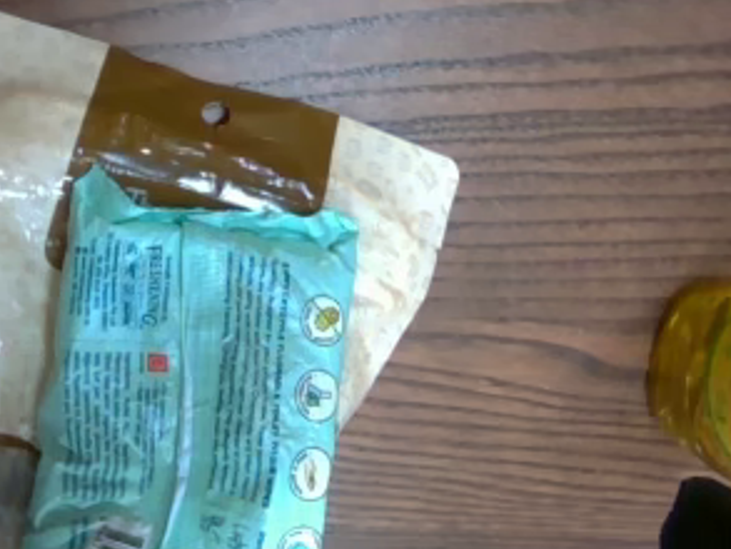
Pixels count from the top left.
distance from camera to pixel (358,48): 24 cm
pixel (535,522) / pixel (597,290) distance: 8 cm
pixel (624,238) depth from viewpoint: 28 cm
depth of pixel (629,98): 27 cm
